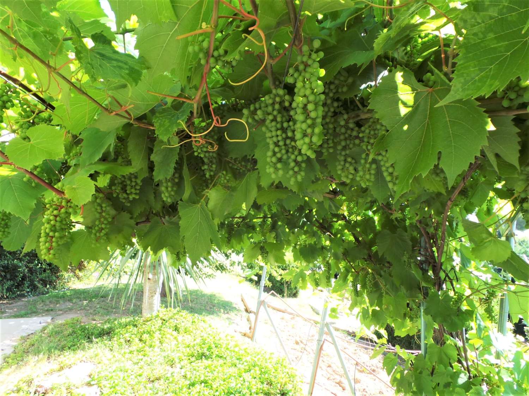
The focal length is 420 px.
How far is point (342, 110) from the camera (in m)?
0.92
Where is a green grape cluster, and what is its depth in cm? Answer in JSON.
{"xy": [307, 100], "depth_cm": 74.7}
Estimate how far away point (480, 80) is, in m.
0.66
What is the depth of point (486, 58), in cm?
66.1
